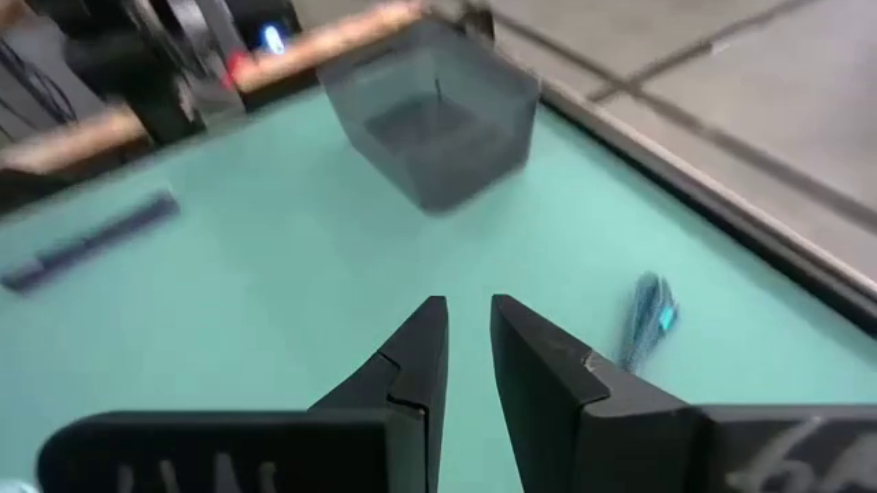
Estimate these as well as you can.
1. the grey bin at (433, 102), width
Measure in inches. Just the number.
6.6
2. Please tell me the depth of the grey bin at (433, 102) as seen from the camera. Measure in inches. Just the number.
20.3
